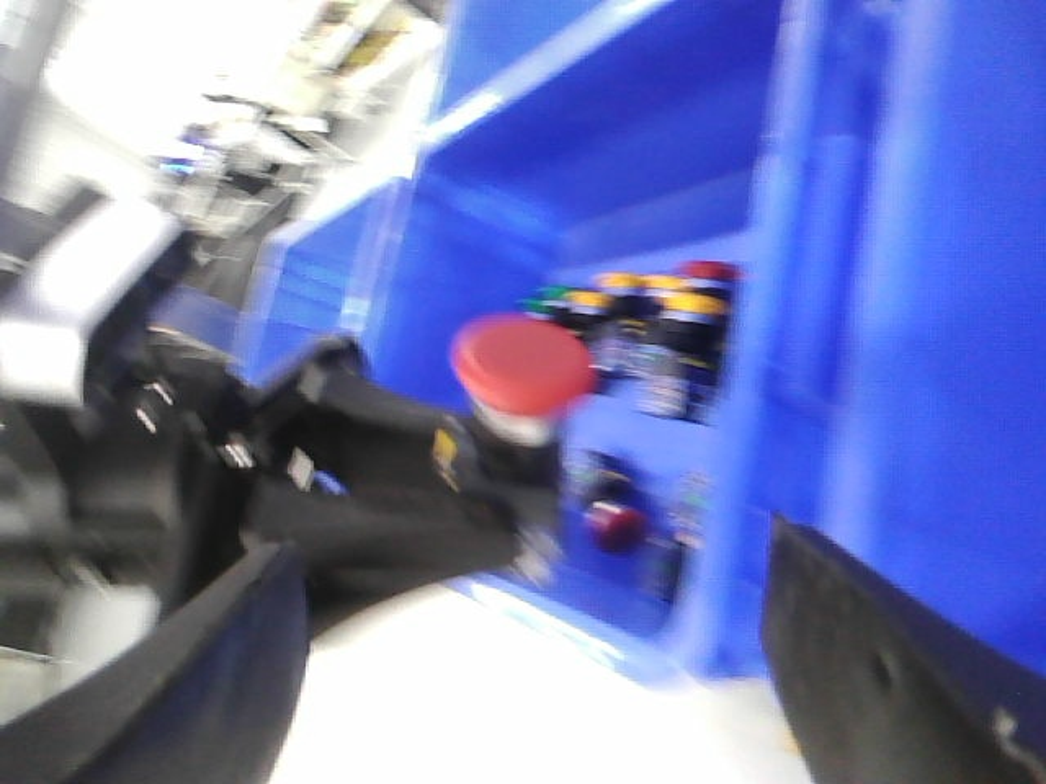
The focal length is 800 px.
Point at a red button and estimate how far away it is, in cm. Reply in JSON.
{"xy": [520, 366], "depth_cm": 20.7}
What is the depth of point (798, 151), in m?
0.28
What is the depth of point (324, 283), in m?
1.05
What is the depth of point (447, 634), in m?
0.64
